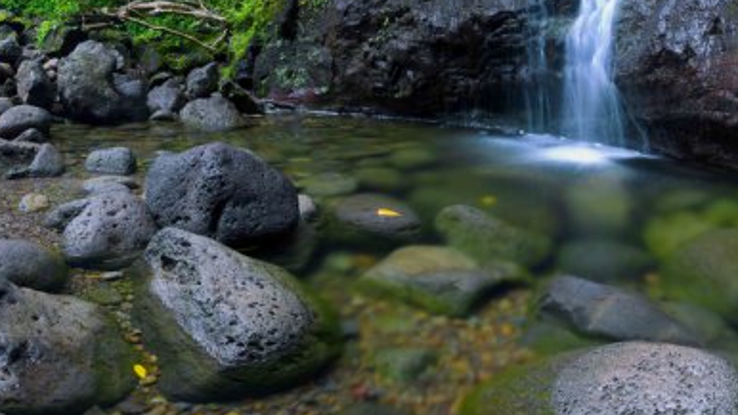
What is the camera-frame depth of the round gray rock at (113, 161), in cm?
551.6
